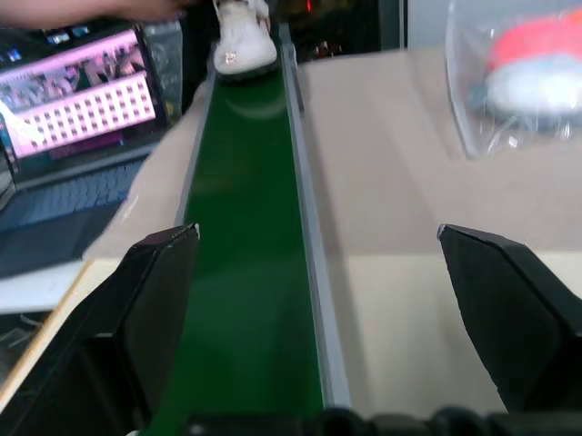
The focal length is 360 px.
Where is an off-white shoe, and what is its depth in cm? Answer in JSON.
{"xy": [245, 54], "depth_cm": 37.6}
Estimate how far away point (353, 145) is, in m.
0.362
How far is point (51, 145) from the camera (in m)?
0.599
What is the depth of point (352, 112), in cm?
40.7
